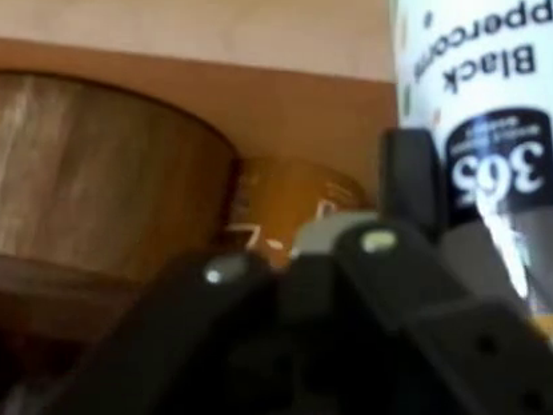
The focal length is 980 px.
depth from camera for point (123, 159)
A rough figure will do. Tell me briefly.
The camera is separated from point (123, 159) by 0.30 metres.
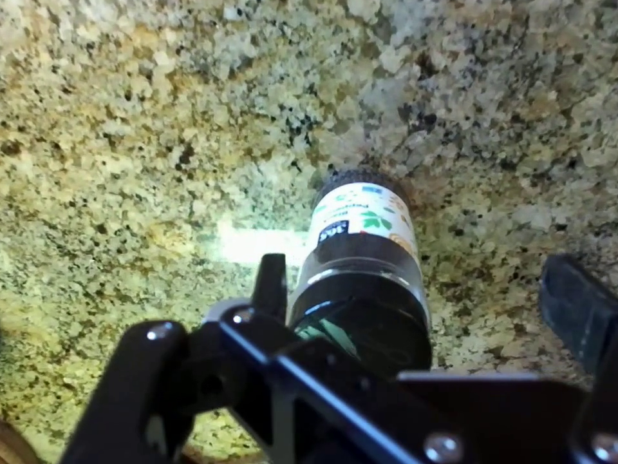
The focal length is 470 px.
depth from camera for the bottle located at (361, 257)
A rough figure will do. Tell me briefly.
The camera is separated from the bottle located at (361, 257) by 0.22 metres.
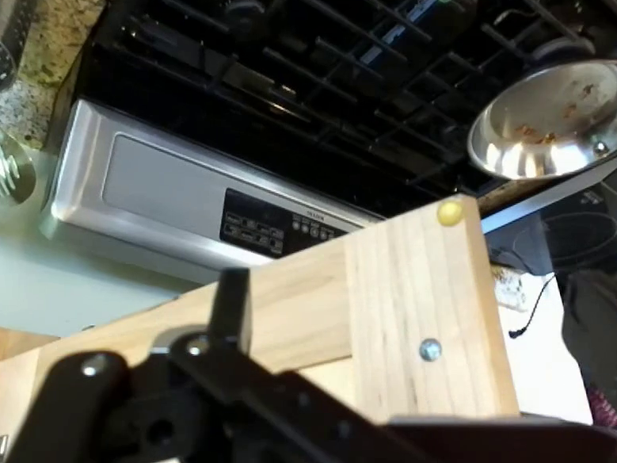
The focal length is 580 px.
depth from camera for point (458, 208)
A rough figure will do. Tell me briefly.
The camera is separated from point (458, 208) by 0.23 metres.
